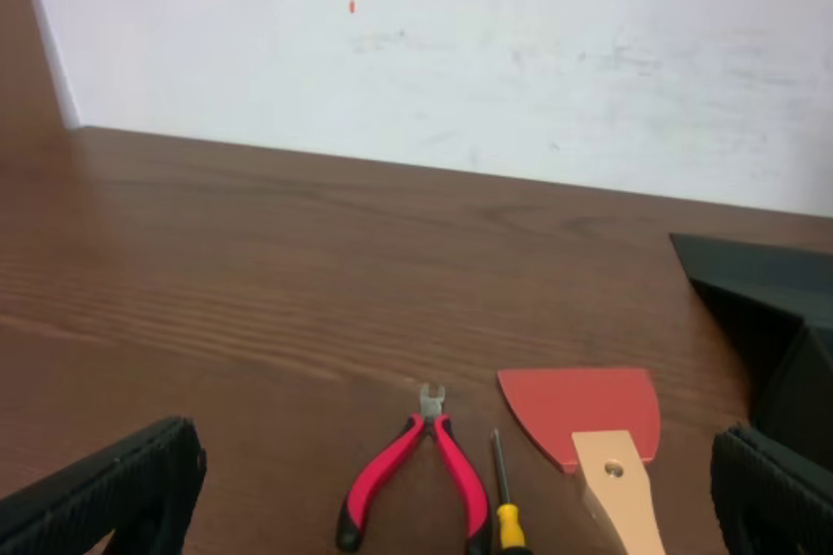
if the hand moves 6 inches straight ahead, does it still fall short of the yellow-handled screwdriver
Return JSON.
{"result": false}

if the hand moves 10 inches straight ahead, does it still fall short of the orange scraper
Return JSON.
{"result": false}

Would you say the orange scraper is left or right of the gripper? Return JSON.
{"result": "right"}

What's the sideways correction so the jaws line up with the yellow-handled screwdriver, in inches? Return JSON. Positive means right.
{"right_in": 0.9}

